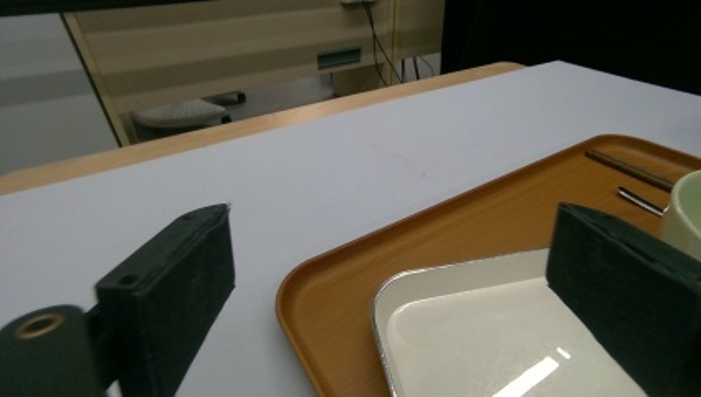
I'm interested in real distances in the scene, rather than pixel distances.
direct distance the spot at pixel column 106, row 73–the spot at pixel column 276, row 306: 49.8 inches
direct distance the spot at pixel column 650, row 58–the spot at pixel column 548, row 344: 44.8 inches
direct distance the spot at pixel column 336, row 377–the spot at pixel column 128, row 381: 5.0 inches
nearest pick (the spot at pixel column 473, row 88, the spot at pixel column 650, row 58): the spot at pixel column 473, row 88
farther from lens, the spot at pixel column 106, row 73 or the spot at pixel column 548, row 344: the spot at pixel column 106, row 73
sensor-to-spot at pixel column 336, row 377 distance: 6.8 inches
